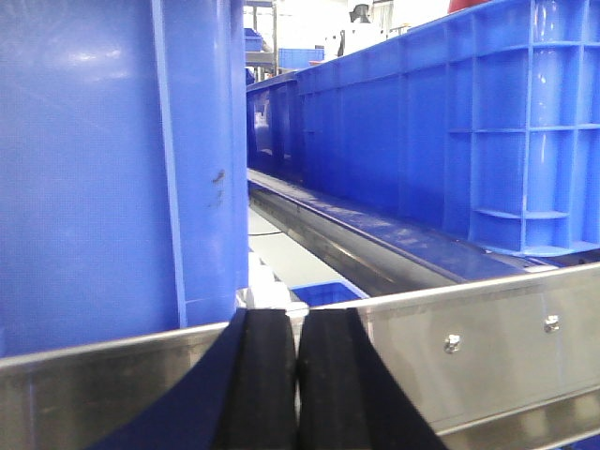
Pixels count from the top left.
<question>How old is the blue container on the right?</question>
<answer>The photo doesn't show how old it is, so I can't tell.</answer>
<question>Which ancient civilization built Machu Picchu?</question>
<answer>The Inca built Machu Picchu in the 15th century.</answer>
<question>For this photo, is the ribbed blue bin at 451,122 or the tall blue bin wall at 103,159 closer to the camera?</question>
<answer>tall blue bin wall</answer>
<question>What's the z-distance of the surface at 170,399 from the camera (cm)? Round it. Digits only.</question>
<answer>7</answer>
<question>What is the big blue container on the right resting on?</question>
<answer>a metal rail or frame</answer>
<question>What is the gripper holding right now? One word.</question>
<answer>Nothing</answer>
